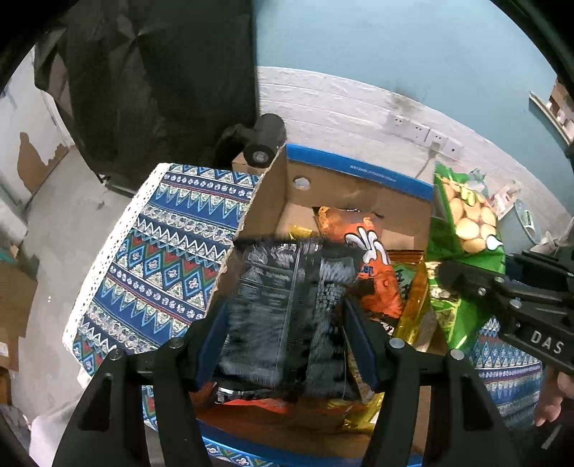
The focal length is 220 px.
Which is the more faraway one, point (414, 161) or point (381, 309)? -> point (414, 161)
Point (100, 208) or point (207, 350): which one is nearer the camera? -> point (207, 350)
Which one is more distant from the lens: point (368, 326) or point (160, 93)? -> point (160, 93)
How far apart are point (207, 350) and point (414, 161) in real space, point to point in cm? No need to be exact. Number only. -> 91
